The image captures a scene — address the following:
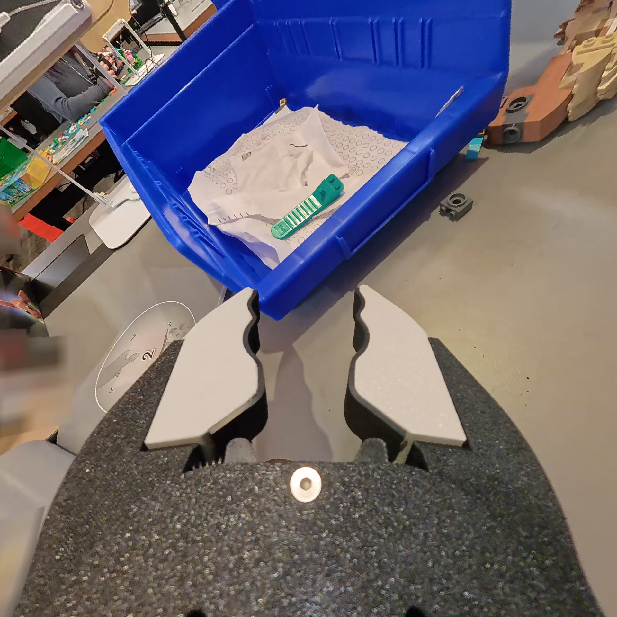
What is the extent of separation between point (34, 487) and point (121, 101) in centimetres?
35.3

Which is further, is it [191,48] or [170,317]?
[191,48]

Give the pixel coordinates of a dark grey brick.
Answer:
(455, 203)

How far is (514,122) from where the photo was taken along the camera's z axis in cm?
17.4

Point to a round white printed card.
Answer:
(140,347)

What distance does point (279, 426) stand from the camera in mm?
169

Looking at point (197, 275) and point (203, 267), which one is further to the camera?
point (197, 275)

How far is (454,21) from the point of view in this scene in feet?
0.499

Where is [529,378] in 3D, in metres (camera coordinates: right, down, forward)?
(0.112, 0.035, 0.131)

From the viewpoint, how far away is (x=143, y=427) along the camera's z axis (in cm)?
6.4

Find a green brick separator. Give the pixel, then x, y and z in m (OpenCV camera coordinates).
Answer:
[307,207], at (-0.001, -0.087, 0.222)

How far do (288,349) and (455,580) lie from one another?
0.157 metres

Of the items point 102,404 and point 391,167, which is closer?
point 391,167

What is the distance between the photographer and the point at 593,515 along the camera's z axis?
10.5 cm

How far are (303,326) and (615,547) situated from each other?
0.173 meters

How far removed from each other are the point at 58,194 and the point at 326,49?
168.8 centimetres

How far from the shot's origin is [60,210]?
4.302 ft

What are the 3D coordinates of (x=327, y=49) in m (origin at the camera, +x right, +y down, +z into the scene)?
(0.018, -0.238, 0.237)

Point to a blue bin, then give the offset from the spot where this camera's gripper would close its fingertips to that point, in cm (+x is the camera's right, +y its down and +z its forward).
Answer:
(384, 207), offset (4.8, -5.4, 1.7)

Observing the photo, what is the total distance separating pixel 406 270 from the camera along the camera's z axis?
0.594ft

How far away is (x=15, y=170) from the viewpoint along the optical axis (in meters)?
1.194
